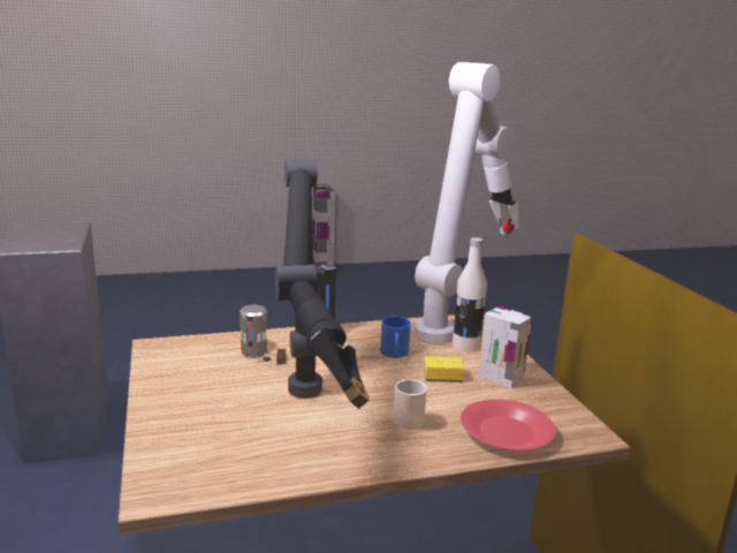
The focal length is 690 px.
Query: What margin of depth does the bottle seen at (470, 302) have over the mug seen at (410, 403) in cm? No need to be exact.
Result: 34 cm
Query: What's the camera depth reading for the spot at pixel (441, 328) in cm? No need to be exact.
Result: 188 cm
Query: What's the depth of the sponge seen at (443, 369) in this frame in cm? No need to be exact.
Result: 165 cm
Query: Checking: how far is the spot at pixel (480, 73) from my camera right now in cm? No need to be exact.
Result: 169 cm
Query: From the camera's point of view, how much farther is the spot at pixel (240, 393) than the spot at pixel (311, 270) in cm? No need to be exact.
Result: 39 cm
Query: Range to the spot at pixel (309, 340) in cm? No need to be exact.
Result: 109 cm
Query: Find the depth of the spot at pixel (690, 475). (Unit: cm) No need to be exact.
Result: 167 cm
